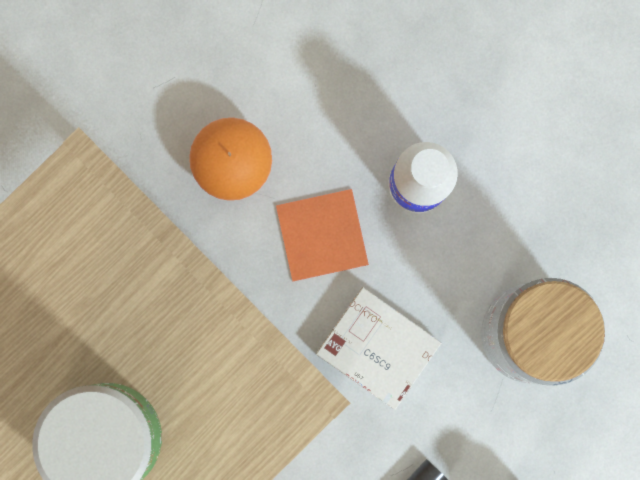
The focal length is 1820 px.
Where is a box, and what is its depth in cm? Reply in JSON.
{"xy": [378, 348], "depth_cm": 153.2}
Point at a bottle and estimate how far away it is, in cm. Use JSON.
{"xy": [422, 177], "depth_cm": 143.3}
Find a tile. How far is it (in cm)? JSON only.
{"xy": [322, 235], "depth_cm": 155.9}
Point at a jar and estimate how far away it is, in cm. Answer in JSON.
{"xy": [543, 332], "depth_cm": 141.4}
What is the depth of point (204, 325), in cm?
124.8
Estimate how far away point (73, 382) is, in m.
1.244
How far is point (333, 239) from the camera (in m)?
1.559
